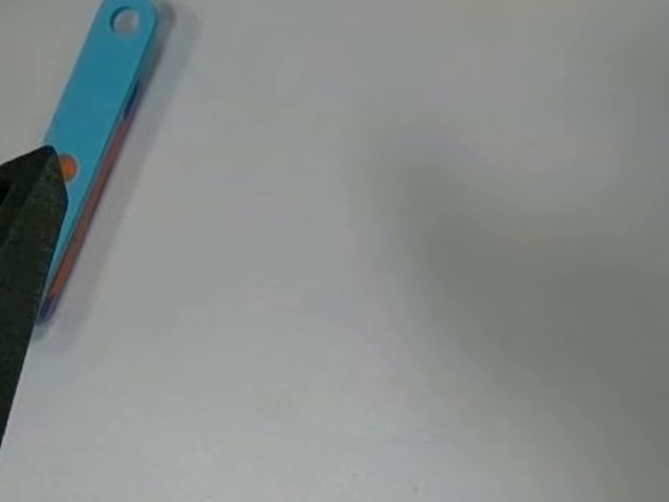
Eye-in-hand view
> How far does the spot at <661, 180> lie from the point of view of this shot? Use cm.
26.9 cm
> The spot at <619, 347>: more than 50 cm from the lens or not? Yes or no?
no
> What is the distance between the spot at <301, 437> and the spot at <104, 474>, measured point to point? Use cm.
6.1 cm
> Give the depth of the spot at <100, 72> relative to the camera. Use cm.
28.8 cm
> Estimate the distance between the camera and the spot at <353, 481>. Use cm.
27.2 cm
> Find the depth of the spot at <301, 437>. Use cm.
27.6 cm
